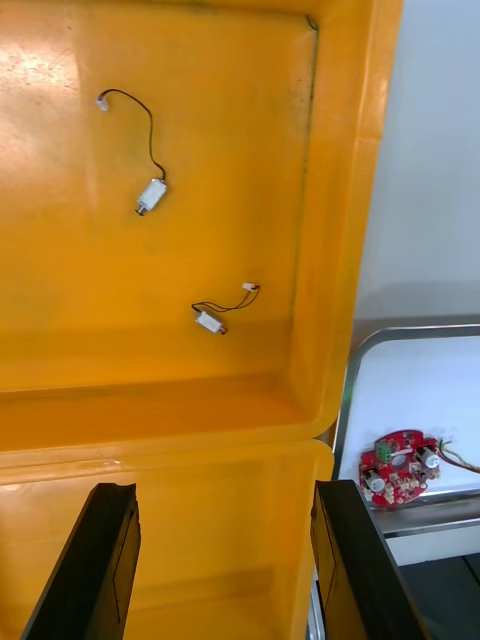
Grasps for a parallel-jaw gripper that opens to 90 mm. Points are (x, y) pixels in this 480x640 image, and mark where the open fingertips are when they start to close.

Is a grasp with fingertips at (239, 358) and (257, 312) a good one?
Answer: No

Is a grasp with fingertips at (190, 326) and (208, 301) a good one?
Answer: Yes

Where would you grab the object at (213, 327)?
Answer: [[200, 336], [225, 307]]

